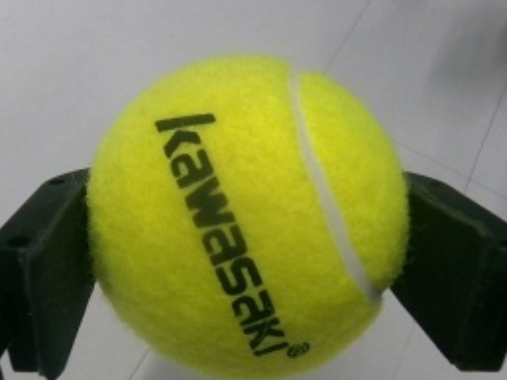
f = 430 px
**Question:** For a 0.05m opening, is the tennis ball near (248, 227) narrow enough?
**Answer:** no

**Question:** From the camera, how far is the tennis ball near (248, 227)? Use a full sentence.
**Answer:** The tennis ball near (248, 227) appears at a camera distance of 0.077m.

